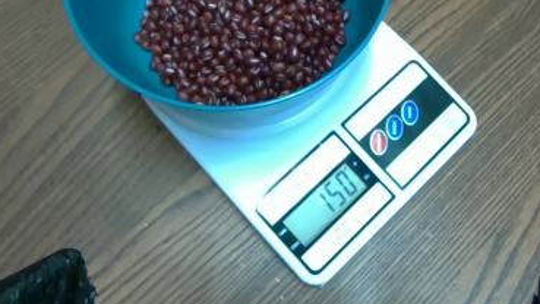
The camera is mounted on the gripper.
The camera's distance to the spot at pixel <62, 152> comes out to 33 cm.
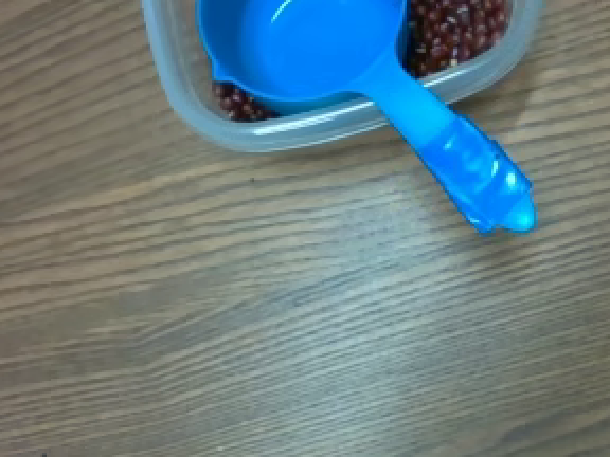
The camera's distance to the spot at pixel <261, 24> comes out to 33 cm.
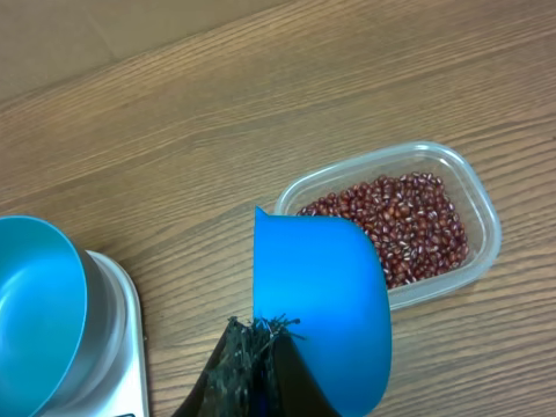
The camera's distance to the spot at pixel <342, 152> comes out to 39 cm.
